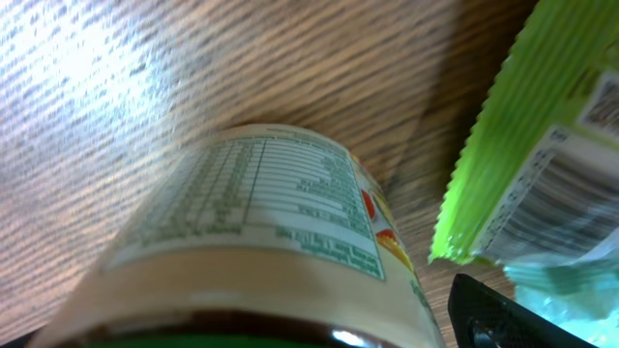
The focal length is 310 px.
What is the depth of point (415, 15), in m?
0.074
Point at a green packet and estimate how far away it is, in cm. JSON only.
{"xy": [529, 214], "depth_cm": 7.3}
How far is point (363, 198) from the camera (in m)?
0.074
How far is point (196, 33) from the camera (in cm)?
7.5
